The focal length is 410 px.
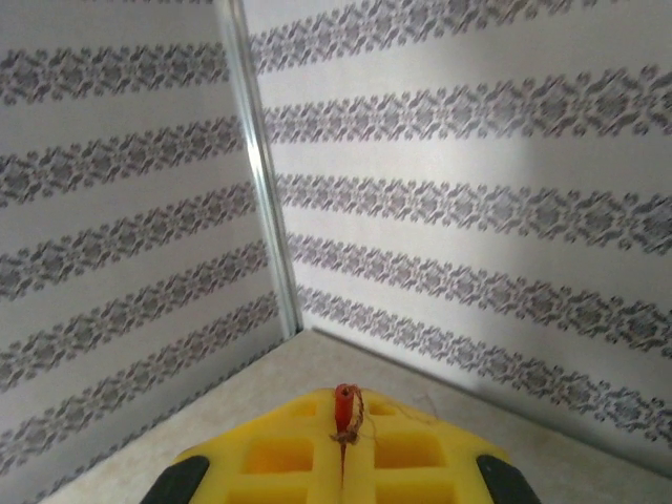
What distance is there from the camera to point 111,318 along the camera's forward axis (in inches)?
28.68

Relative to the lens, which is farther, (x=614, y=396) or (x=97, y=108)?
(x=97, y=108)

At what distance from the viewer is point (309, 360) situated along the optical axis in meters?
0.88

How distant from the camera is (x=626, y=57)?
431 mm

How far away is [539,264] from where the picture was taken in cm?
57.4

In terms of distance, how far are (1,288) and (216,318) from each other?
0.38 metres

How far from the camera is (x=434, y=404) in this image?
0.71 meters

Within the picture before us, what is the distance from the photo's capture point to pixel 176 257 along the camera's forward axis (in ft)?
2.62

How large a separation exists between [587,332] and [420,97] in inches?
15.99

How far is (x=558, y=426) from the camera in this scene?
0.64 meters

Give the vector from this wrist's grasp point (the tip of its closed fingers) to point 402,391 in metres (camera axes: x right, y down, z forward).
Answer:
(0.121, 0.212, 0.663)

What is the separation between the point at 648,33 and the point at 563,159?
14.5cm

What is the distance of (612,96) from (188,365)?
84.1 centimetres

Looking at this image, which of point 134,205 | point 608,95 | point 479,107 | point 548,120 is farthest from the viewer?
point 134,205

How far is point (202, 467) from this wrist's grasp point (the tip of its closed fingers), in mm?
38

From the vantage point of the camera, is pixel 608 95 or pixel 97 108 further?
pixel 97 108

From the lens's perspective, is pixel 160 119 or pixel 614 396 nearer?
pixel 614 396

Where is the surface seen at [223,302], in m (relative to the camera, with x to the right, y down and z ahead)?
(-0.245, 0.101, 0.896)

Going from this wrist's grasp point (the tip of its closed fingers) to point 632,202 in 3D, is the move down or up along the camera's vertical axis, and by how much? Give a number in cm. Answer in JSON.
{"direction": "up", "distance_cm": 9.8}

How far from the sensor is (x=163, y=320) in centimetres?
80.1

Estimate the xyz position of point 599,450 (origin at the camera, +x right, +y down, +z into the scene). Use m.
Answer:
(0.377, 0.279, 0.587)

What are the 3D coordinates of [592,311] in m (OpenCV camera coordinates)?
(0.342, 0.073, 0.546)

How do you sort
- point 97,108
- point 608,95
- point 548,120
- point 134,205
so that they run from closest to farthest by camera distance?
point 608,95 < point 548,120 < point 97,108 < point 134,205

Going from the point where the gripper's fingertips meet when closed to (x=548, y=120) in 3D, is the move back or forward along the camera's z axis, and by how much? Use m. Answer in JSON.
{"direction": "forward", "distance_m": 0.409}

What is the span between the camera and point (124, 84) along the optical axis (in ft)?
2.22

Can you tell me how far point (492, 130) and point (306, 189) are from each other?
1.314ft
